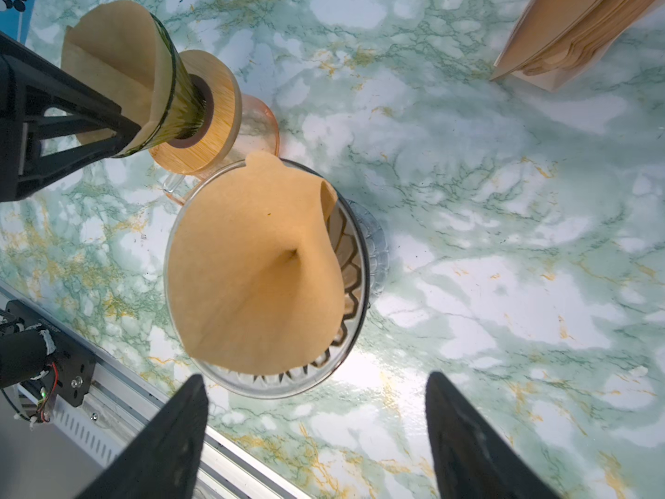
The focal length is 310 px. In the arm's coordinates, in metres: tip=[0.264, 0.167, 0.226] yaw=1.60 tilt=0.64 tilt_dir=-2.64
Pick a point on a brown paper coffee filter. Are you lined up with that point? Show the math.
Brown paper coffee filter: pixel (254, 274)
Spot straight below the gripper: (349, 339)
Offset right in the image ≈ -0.066 m
Offset up in the image ≈ 0.024 m
Image right, in the arm's axes = (cos(yaw), sin(yaw)) = (cos(1.60), sin(1.60)) = (-0.029, 1.000)
Image up, in the arm's axes = (-sin(yaw), cos(yaw)) = (-1.000, -0.029)
Move = offset right × image right + offset up × image up = -0.066 × (-0.029, 1.000) + 0.024 × (-1.000, -0.029) = (-0.022, -0.067) m
New position = tip + move = (0.264, 0.167) + (-0.022, -0.067) = (0.242, 0.100) m
Length of the move = √((-0.022)² + (-0.067)²) = 0.071 m
Lined up (within 0.02 m)? 0.071 ≥ 0.02, so no
